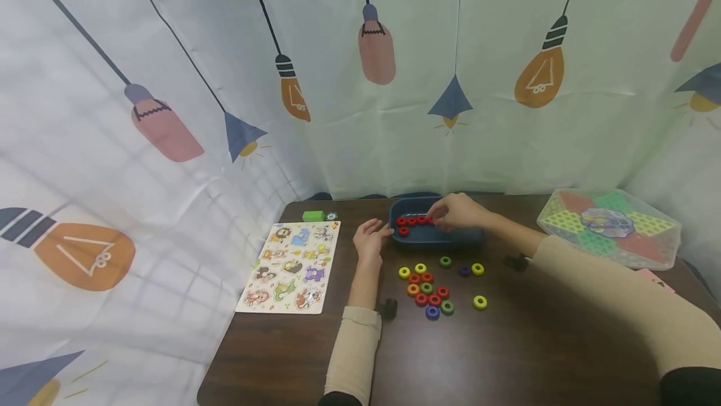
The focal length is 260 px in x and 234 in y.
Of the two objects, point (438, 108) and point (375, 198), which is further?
point (375, 198)

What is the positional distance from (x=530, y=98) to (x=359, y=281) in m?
0.551

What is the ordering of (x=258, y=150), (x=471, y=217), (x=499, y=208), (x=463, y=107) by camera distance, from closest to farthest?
1. (x=471, y=217)
2. (x=463, y=107)
3. (x=258, y=150)
4. (x=499, y=208)

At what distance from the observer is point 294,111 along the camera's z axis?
2.200ft

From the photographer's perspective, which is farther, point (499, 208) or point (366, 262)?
point (499, 208)

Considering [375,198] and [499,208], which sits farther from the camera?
[499,208]

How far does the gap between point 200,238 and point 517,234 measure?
62.8cm

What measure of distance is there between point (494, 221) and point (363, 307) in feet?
1.032

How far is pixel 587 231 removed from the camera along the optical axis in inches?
24.89

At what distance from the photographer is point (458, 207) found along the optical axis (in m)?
0.544

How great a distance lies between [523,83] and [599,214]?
415mm

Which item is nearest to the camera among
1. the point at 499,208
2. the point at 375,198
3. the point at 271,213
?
the point at 271,213

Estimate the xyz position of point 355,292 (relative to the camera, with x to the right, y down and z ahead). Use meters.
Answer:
(-0.032, 0.202, 0.531)

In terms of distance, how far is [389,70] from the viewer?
1.843ft

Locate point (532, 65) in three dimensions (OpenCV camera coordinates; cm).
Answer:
(30.7, -29.1, 49.8)

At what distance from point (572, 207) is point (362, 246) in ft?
1.891

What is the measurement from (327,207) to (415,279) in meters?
0.412

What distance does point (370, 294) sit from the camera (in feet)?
1.763

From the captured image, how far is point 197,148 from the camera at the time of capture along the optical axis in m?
0.509

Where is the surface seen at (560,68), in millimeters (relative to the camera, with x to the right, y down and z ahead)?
(367, -290, 506)

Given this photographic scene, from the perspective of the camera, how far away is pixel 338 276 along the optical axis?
668mm

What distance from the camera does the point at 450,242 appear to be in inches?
27.28

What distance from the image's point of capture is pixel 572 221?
2.155ft
